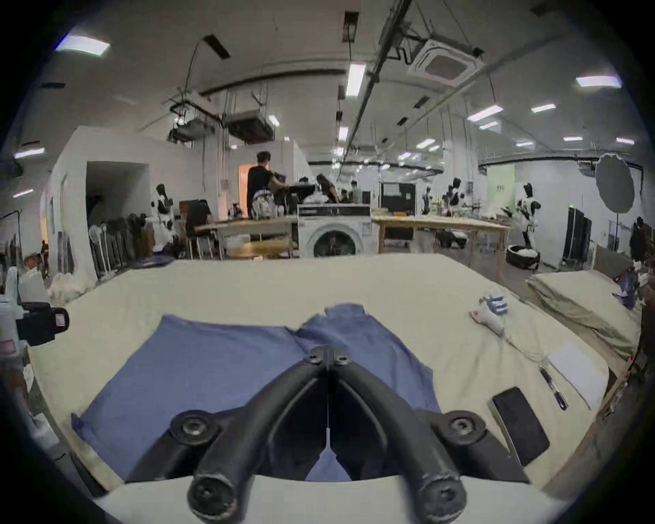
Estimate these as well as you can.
1. Is it pixel x=255, y=369 or pixel x=184, y=172 that's farther from the camera?
pixel x=184, y=172
2. Estimate how far pixel x=184, y=172 lies from pixel x=164, y=206 in the physical scene. Report lengths in centimeters. Roughly is fine.
~263 centimetres
3. Depth-wise, which is further back, pixel x=374, y=369 or pixel x=164, y=206?
pixel x=164, y=206
4. How far into the scene is pixel x=352, y=218, counting from the camera? Report lengths in centimeters. Roughly is fine.
~149 centimetres
5. Is it more than 200 centimetres from the camera to pixel x=475, y=126?
yes
6. How far does pixel x=391, y=314 lie from the point of view of this shot? Report lengths in centimeters. Roughly is fine.
~51 centimetres
